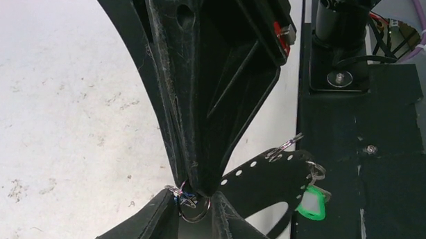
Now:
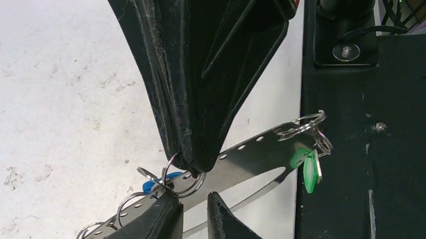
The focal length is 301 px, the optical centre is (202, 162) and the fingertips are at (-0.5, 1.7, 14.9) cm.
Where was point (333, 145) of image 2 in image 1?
[326, 168]
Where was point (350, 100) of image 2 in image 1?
[343, 124]
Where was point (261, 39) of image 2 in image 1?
[257, 82]
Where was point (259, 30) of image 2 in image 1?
[255, 73]
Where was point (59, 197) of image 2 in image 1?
[62, 210]
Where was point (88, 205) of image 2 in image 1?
[90, 218]
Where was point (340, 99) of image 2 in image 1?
[333, 122]
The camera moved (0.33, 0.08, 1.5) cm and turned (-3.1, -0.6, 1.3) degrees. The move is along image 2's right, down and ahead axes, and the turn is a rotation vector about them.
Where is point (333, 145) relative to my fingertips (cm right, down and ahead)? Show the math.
Same point in image 1: (326, 168)
Lens distortion: small
Corrected for the turn = (326, 168) rotated by (3.1, 0.6, -1.3) degrees = (330, 149)
Shift in y = 149 − 145 = 4 px, too small to triangulate
Depth ≈ 31.1 cm
Right of the camera = (x − centre x) × depth / focal length = (333 − 202) × 31.1 / 301 = 13.5 cm
Down from the camera = (y − centre y) × depth / focal length = (145 − 162) × 31.1 / 301 = -1.8 cm
From the fingertips = (right, down, depth) − fingertips = (13.5, -1.8, 31.1) − (-0.5, 1.7, 14.9) = (14.0, -3.5, 16.2) cm
If I closed now, would that point be between the fingertips? no
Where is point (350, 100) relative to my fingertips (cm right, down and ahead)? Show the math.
Same point in image 1: (343, 124)
Lens distortion: small
Corrected for the turn = (343, 124) rotated by (3.1, 0.6, -1.3) degrees = (347, 104)
Shift in y = 104 − 100 = 4 px, too small to triangulate
Depth ≈ 33.0 cm
Right of the camera = (x − centre x) × depth / focal length = (350 − 202) × 33.0 / 301 = 16.2 cm
Down from the camera = (y − centre y) × depth / focal length = (100 − 162) × 33.0 / 301 = -6.8 cm
From the fingertips = (right, down, depth) − fingertips = (16.2, -6.8, 33.0) − (-0.5, 1.7, 14.9) = (16.7, -8.5, 18.1) cm
If I closed now, would that point be between the fingertips? no
